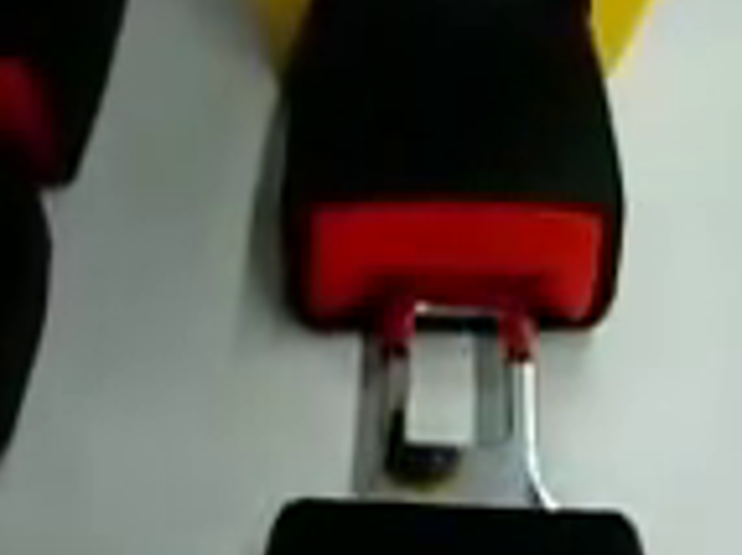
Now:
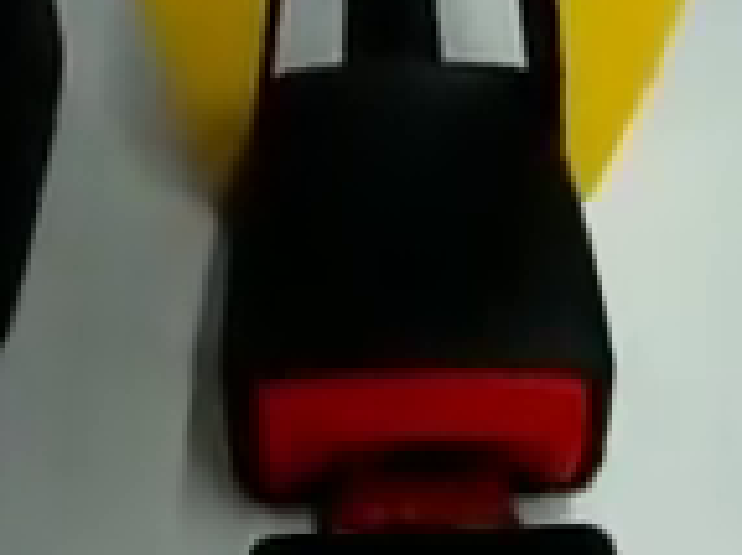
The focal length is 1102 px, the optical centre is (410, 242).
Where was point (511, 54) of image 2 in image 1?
out of view
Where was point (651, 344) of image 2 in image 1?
[666, 202]
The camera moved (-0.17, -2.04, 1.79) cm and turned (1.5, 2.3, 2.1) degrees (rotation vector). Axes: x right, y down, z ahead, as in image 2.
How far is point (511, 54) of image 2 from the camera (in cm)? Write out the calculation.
Same point in image 1: out of view, so can't triangulate
Estimated depth ≈ 22.3 cm
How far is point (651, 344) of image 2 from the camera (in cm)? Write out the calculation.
Same point in image 1: (666, 202)
Lens distortion: small
With the camera's turn undone = (666, 202) rotated by (-1.5, -2.3, -2.1) degrees = (619, 223)
Shift in y = 223 - 344 = -121 px
Pixels from centre = 223 - 242 = -19 px
Depth = (focal length * move down - pixels from centre * move ahead) / shift = (1102 * (-2.04) - (-19) * 1.79) / (-121) = (-2248.08 - (-34.01)) / (-121) = -2214.07 / (-121) = 18.3 cm
